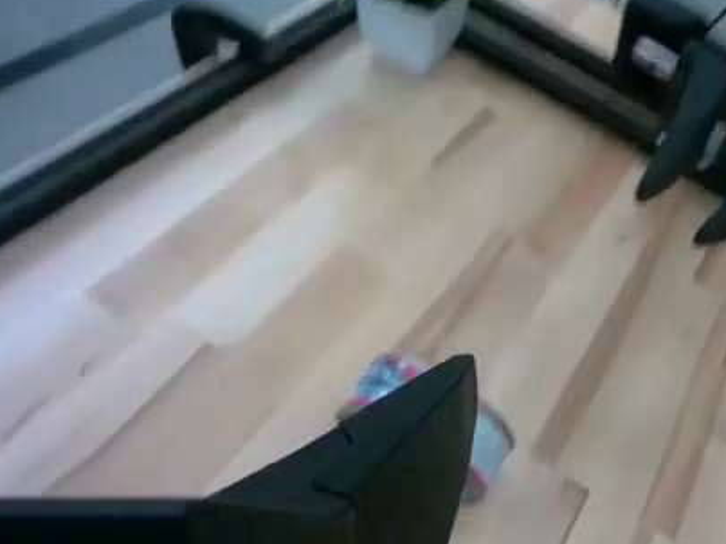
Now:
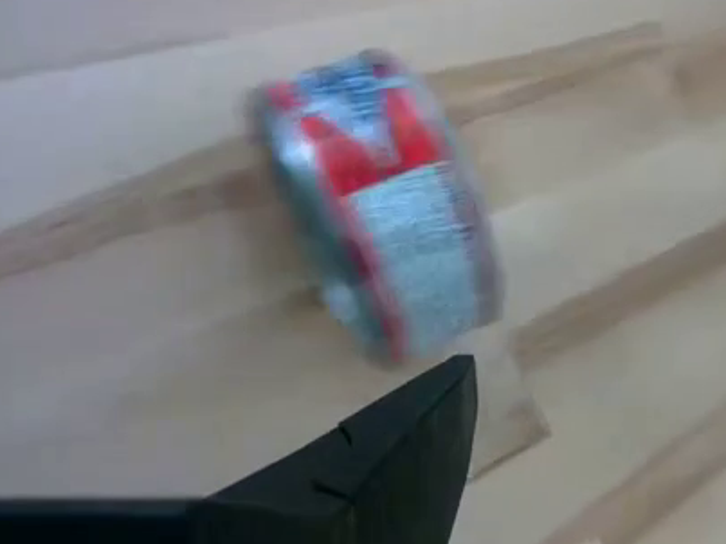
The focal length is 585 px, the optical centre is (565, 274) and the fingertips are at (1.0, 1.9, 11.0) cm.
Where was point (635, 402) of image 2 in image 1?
[628, 439]
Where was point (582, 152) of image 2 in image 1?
[507, 322]
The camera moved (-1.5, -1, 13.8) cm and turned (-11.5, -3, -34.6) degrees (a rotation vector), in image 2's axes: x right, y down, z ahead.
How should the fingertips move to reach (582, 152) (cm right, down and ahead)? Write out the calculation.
In image 1: (507, 322)
Lens distortion: small
With the camera's turn undone = (507, 322) rotated by (11.5, 3, 34.6) degrees = (553, 178)
Disparity in x = 553 - 582 = -29 px
Pixels from centre = 553 - 565 = -12 px
Depth = (focal length × move right - pixels from centre × move ahead) / disparity = (585 × (-1.5) - (-12) × 13.8) / (-29) = (-877.5 - (-165.6)) / (-29) = -711.9 / (-29) = 24.5 cm
Right of the camera = (x - centre x) × depth / focal length = (582 - 565) × 24.5 / 585 = 0.7 cm
Down from the camera = (y - centre y) × depth / focal length = (152 - 274) × 24.5 / 585 = -5.1 cm
From the fingertips = (right, down, depth) - fingertips = (0.7, -5.1, 24.5) - (1.0, 1.9, 11.0) = (-0.3, -7.0, 13.5) cm
Between the fingers? no
